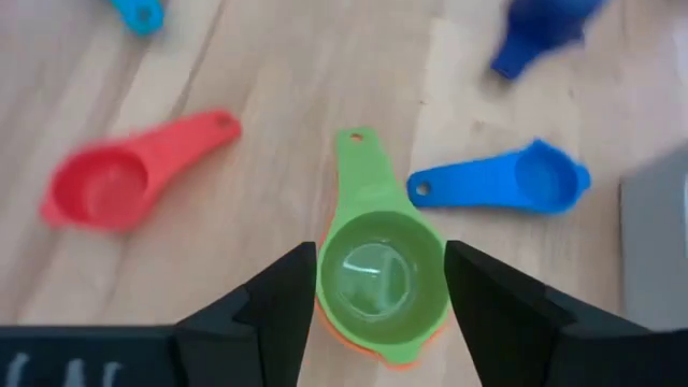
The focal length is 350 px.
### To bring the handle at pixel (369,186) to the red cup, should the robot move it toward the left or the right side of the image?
left

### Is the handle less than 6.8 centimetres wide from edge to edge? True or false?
True

